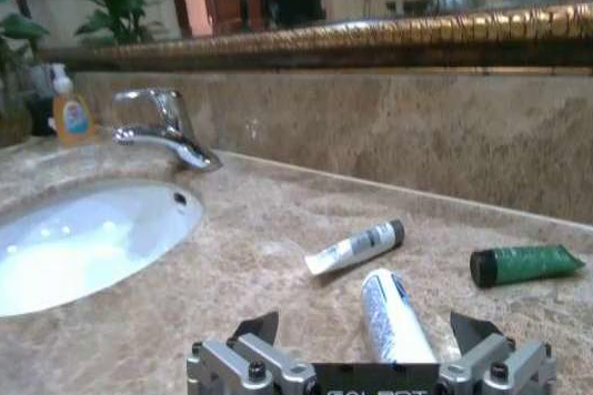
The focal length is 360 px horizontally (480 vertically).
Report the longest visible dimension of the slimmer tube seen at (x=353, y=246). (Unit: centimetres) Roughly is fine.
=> roughly 11cm
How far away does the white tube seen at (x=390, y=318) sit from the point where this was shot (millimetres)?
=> roughly 264mm
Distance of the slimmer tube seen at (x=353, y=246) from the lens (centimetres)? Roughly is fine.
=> roughly 38cm
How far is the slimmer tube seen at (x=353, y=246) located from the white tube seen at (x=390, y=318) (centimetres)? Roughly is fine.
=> roughly 13cm
